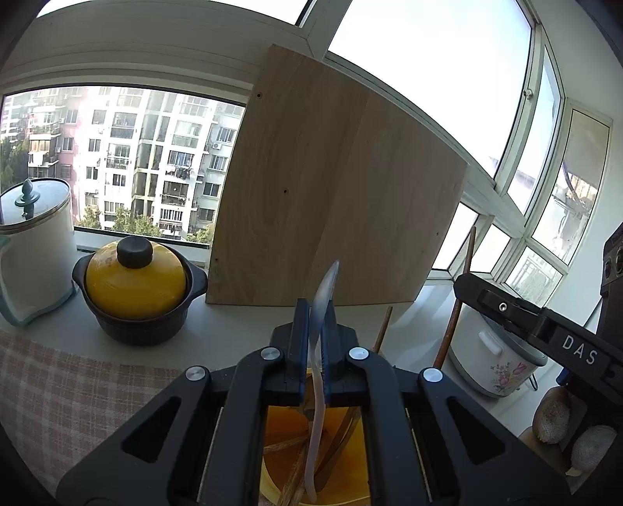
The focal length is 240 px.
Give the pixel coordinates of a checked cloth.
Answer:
[58,397]

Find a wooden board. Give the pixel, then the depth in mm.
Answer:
[334,187], 375 mm

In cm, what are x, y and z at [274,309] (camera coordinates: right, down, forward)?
(-7.0, 11.6, 42.5)

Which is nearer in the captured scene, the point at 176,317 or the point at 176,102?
the point at 176,317

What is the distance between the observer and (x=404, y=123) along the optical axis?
0.375 metres

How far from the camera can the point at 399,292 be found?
586 millimetres

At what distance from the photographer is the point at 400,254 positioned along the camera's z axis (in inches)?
20.40

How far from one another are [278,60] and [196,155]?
8.64 inches

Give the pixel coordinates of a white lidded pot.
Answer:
[35,249]

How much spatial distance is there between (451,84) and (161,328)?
0.824 metres

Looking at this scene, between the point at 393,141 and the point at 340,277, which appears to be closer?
the point at 393,141

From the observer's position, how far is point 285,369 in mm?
76

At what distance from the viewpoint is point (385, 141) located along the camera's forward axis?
375mm

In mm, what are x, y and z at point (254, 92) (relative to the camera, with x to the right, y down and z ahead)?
(-77, -203, 262)

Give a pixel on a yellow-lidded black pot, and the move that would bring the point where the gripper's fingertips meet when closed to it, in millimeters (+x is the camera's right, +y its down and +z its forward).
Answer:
(134, 288), offset (-203, 14, 85)

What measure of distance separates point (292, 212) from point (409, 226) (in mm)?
271

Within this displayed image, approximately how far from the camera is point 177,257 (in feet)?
1.042

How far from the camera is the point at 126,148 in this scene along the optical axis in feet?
0.995

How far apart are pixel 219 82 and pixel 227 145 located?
12.6 cm

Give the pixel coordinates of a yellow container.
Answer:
[350,482]

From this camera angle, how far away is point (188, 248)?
1.433 feet

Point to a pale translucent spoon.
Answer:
(325, 288)

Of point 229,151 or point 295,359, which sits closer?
point 295,359
